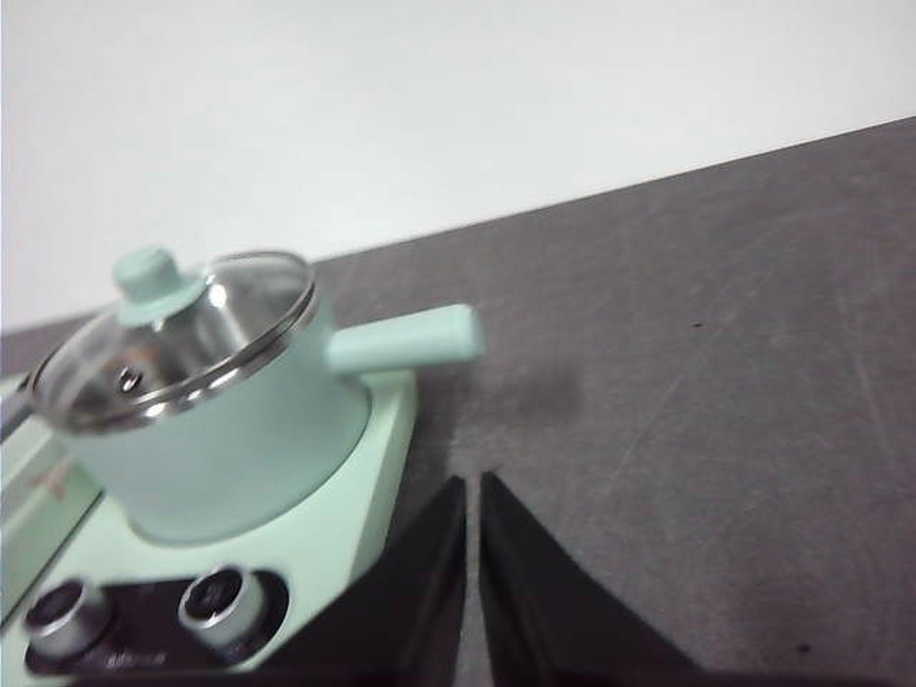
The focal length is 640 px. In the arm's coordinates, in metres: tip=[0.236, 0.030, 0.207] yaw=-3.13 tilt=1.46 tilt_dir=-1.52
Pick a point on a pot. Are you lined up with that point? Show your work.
Pot: pixel (173, 337)
Spot straight below the gripper: below the image
Offset right in the image ≈ -0.159 m
Offset up in the image ≈ 0.190 m
Image right, in the arm's axes = (cos(yaw), sin(yaw)) = (cos(-3.13), sin(-3.13)) = (-1.000, -0.012)
Image up, in the arm's axes = (-sin(yaw), cos(yaw)) = (0.012, -1.000)
Move = offset right * image right + offset up * image up = -0.159 * (-1.000, -0.012) + 0.190 * (0.012, -1.000) = (0.161, -0.188) m
Target = tip + move = (0.236, 0.030) + (0.161, -0.188) = (0.397, -0.158) m
Distance to move = sqrt(0.161^2 + (-0.188)^2) = 0.248 m
Lined up (within 0.02 m)? 0.248 >= 0.02, so no
